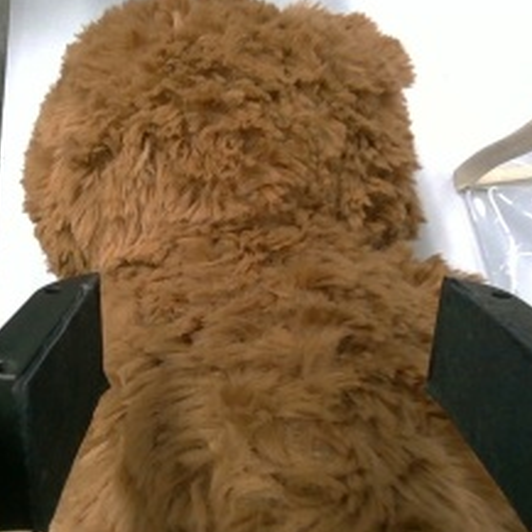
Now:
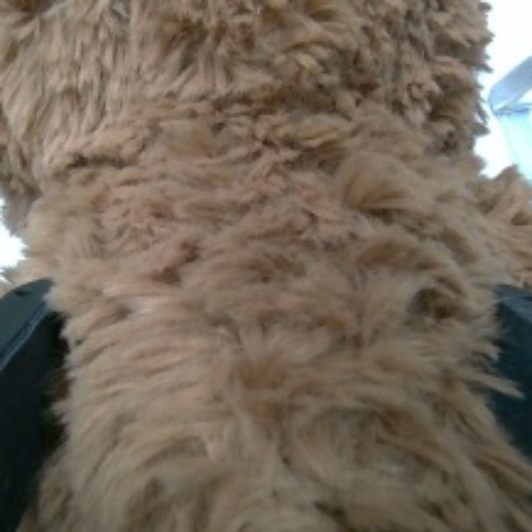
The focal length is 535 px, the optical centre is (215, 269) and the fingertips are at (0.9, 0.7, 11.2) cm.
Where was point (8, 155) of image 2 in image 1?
[74, 258]
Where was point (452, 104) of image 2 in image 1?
[386, 209]
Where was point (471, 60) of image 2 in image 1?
[398, 176]
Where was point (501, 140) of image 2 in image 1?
[465, 217]
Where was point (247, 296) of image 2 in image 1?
[229, 351]
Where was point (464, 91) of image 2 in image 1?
[392, 201]
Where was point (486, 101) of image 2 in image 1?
[437, 192]
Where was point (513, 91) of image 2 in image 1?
[471, 176]
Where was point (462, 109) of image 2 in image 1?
[392, 212]
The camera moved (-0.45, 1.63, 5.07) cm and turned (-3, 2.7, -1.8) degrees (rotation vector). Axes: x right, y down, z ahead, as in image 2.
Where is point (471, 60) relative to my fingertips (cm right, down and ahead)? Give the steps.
Match in image 1: (398, 176)
Lens distortion: small
Corrected for the turn = (398, 176) rotated by (3, -2.7, 1.8) degrees = (375, 154)
Parallax in x = 375 − 471 = -96 px
Pixels from centre = 375 − 215 = 160 px
Depth = (focal length × move right − pixels from centre × move ahead) / parallax = (535 × (-0.45) − 160 × 5.07) / (-96) = (-240.75 − 811.2) / (-96) = -1051.95 / (-96) = 11.0 cm
Right of the camera = (x − centre x) × depth / focal length = (471 − 215) × 11.0 / 535 = 5.3 cm
Down from the camera = (y − centre y) × depth / focal length = (60 − 269) × 11.0 / 535 = -4.3 cm
From the fingertips = (right, down, depth) − fingertips = (5.3, -4.3, 11.0) − (0.9, 0.7, 11.2) = (4.4, -5.0, -0.2) cm
Between the fingers? no
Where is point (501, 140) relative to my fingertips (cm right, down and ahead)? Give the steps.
Match in image 1: (465, 217)
Lens distortion: small
Corrected for the turn = (465, 217) rotated by (3, -2.7, 1.8) degrees = (438, 197)
Parallax in x = 438 − 501 = -63 px
Pixels from centre = 438 − 215 = 223 px
Depth = (focal length × move right − pixels from centre × move ahead) / parallax = (535 × (-0.45) − 223 × 5.07) / (-63) = (-240.75 − 1130.61) / (-63) = -1371.36 / (-63) = 21.8 cm
Right of the camera = (x − centre x) × depth / focal length = (501 − 215) × 21.8 / 535 = 11.7 cm
Down from the camera = (y − centre y) × depth / focal length = (140 − 269) × 21.8 / 535 = -5.3 cm
From the fingertips = (right, down, depth) − fingertips = (11.7, -5.3, 21.8) − (0.9, 0.7, 11.2) = (10.8, -6.0, 10.6) cm
Between the fingers? no
